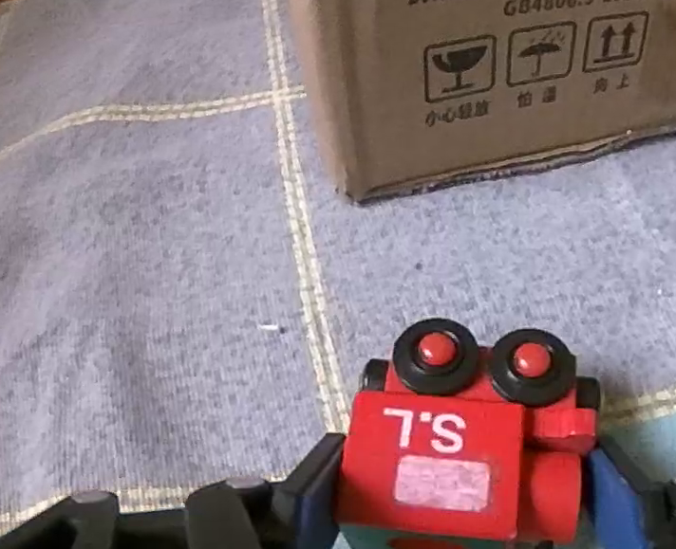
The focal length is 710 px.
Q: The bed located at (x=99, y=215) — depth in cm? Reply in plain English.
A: 22.3 cm.
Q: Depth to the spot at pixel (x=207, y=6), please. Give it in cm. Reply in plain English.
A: Looks like 30.1 cm.
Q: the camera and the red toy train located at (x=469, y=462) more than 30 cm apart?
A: no
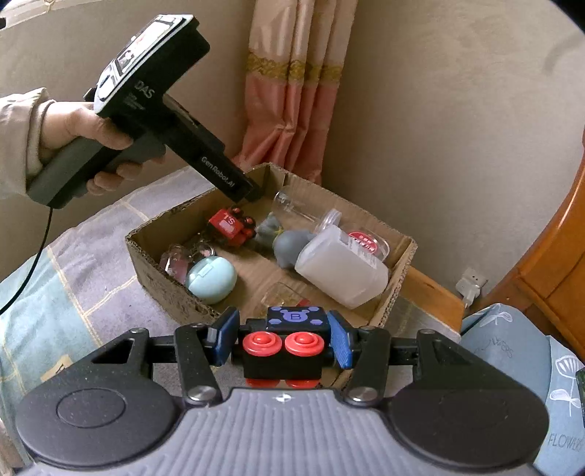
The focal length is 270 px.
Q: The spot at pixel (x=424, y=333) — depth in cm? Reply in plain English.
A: 8.8 cm.
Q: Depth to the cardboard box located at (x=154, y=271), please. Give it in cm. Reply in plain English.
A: Looks like 23.2 cm.
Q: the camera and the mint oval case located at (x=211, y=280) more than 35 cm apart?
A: no
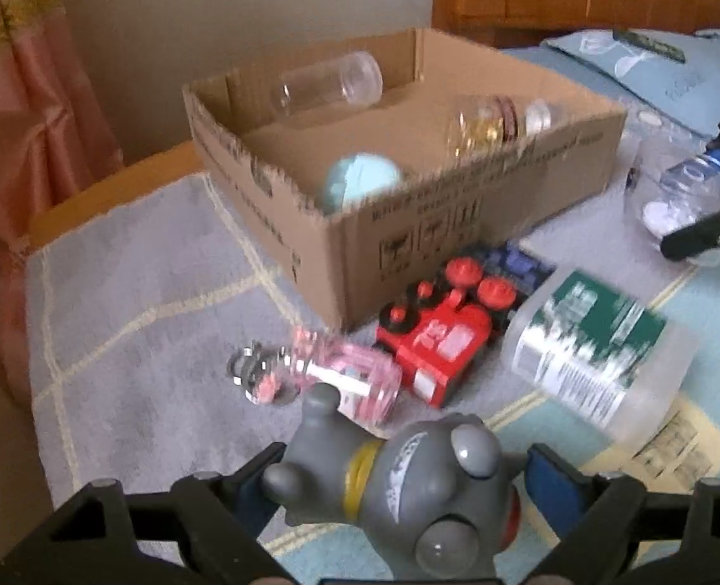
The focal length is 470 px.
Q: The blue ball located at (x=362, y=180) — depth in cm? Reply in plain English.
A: 27.6 cm.
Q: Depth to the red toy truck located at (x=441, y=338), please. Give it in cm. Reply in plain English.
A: Looks like 20.9 cm.
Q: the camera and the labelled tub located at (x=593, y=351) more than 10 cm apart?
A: yes
